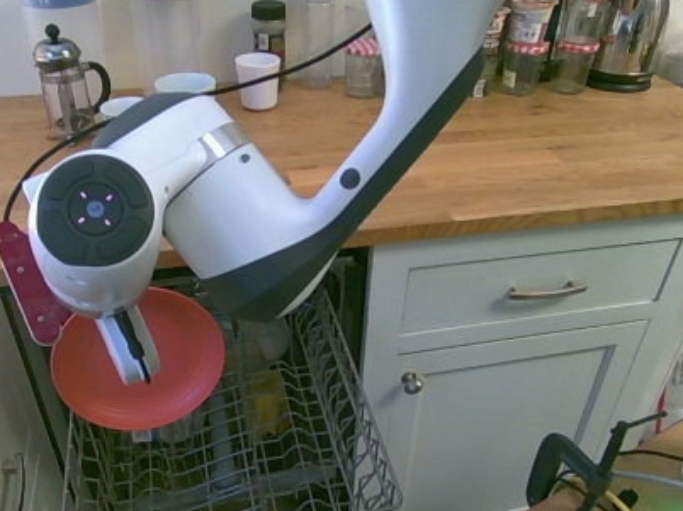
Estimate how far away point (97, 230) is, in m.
0.40
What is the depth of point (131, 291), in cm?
51.9
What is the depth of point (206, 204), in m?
0.46
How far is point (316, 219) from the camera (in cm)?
46.3
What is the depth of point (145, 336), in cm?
57.5
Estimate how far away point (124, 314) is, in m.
0.56
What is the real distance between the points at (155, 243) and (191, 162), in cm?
6.2
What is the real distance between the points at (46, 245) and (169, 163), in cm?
9.3
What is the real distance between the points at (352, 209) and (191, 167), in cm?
11.3
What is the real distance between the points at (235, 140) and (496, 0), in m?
0.19
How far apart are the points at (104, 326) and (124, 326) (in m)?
0.02
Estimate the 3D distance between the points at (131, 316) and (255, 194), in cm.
17.7
